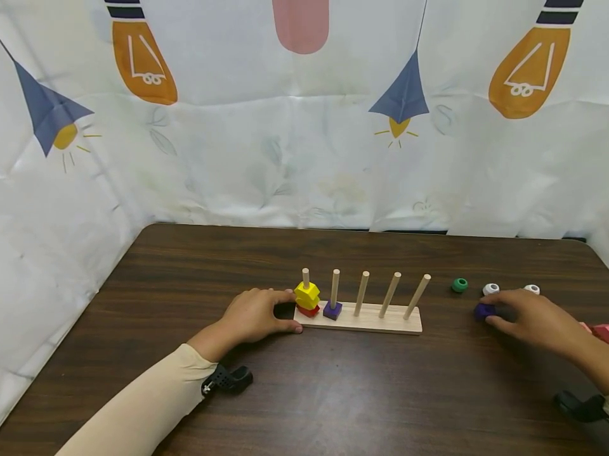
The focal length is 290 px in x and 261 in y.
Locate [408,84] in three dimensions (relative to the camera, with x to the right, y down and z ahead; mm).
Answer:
(144, -223, 404)

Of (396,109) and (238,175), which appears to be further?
(238,175)

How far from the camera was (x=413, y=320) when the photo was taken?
19.41 inches

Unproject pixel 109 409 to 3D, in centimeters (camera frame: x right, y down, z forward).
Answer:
(-22.7, 23.6, 35.5)

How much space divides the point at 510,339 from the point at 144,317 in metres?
0.630

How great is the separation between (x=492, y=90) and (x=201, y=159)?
492 millimetres

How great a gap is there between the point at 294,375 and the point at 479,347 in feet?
1.004

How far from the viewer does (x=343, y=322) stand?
0.502 meters

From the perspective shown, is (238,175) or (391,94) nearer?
(391,94)

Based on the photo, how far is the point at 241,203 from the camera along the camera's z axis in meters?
0.648

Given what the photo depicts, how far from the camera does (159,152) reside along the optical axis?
0.563 meters

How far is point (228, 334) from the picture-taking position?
417 millimetres

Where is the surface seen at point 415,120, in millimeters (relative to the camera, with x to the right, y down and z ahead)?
(189, -203, 492)

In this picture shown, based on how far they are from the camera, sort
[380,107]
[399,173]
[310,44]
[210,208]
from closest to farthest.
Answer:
[310,44], [380,107], [399,173], [210,208]

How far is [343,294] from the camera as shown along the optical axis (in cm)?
54.5

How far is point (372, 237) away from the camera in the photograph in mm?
667

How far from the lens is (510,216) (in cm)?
59.4

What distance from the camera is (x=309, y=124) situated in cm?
51.1

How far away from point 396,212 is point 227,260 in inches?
15.06

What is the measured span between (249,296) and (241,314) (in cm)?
3.5

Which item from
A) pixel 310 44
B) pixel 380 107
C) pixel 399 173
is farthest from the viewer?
pixel 399 173

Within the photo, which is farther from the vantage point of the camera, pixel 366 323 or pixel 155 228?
pixel 155 228

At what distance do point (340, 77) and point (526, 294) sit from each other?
471mm
